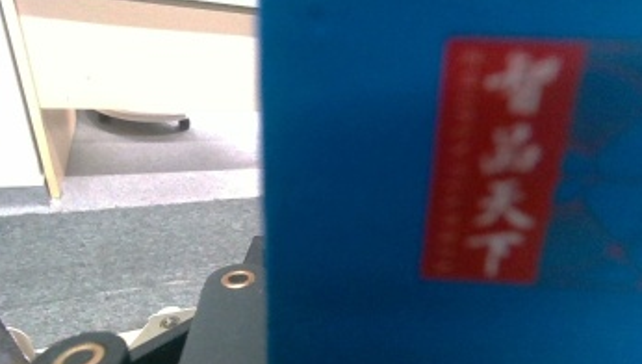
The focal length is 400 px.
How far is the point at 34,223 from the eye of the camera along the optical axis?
1250 mm

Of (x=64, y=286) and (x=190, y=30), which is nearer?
(x=64, y=286)

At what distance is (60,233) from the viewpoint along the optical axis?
1239mm

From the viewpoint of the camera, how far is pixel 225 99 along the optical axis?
4.535ft

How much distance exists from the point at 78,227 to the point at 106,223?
0.077 metres

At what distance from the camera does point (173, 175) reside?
1578mm

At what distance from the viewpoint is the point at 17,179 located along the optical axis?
128.6 centimetres

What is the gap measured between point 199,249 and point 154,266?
0.140 metres

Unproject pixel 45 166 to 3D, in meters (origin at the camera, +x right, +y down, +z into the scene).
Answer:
(-0.866, -0.049, 1.288)

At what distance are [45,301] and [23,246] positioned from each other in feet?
0.773

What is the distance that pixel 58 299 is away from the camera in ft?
3.441

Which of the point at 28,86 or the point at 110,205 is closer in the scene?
the point at 28,86

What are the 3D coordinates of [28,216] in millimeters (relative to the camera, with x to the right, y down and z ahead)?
(-911, 108, 1274)

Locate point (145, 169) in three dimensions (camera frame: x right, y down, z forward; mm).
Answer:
(-676, -46, 1576)

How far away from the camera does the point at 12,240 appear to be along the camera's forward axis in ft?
3.885

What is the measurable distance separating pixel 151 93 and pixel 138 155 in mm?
444

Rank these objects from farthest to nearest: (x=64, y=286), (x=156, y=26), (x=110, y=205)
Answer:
(x=110, y=205) > (x=156, y=26) > (x=64, y=286)

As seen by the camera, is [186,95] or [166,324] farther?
[186,95]

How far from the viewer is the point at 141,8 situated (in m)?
1.134

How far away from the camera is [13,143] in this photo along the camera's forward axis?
121.7 centimetres

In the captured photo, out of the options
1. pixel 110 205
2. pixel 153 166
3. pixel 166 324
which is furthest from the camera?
pixel 153 166

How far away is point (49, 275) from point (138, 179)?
0.495 m

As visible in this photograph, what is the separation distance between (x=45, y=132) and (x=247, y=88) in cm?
63.2
